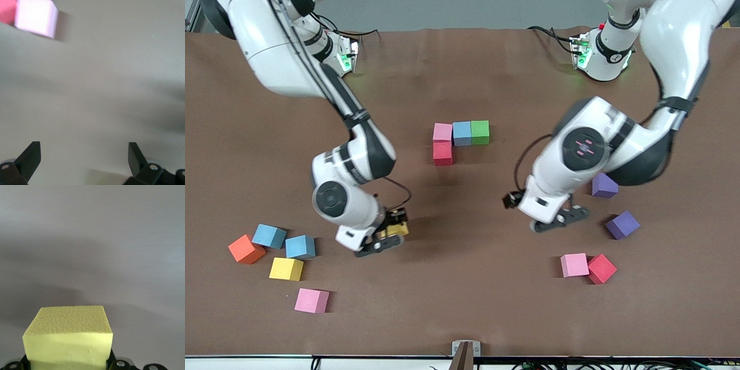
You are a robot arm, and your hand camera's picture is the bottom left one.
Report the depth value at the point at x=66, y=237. 0.226m
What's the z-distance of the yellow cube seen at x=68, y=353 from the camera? 0.117m
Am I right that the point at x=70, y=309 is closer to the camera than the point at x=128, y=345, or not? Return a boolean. true
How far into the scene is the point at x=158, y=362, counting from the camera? 0.239m
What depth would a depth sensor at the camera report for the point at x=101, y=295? 0.232m
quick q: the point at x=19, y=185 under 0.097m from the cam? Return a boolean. false
